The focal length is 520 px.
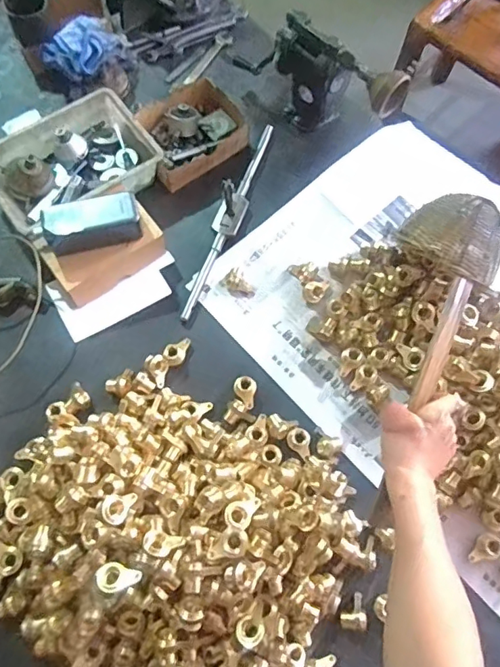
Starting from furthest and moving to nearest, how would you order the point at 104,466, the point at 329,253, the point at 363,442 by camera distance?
the point at 329,253 > the point at 363,442 > the point at 104,466

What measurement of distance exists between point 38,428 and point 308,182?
56.5 cm

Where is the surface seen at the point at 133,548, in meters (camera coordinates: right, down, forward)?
(-0.127, 0.235, 0.567)

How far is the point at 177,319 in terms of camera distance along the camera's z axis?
780 mm

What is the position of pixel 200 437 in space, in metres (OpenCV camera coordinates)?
(-0.065, 0.137, 0.681)

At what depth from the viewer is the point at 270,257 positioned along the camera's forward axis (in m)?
0.81

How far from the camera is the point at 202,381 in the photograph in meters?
0.75

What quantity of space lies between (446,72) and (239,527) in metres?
1.40

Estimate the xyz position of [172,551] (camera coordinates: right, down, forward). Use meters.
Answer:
(-0.083, 0.236, 0.563)

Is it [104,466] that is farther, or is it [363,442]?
[363,442]

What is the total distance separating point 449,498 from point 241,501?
0.921 ft

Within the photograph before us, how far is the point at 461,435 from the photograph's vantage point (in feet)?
2.25

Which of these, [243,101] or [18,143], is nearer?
[18,143]

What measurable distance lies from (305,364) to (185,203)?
344mm

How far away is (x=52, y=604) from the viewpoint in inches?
23.95

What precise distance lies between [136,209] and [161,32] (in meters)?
0.46

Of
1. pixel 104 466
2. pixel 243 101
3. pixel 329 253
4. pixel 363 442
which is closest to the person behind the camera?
pixel 104 466

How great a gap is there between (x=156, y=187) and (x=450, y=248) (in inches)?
19.18

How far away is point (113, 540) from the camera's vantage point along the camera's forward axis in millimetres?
572

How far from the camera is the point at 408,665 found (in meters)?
0.39

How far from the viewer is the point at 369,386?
2.390 ft

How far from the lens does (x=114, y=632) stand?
23.08 inches
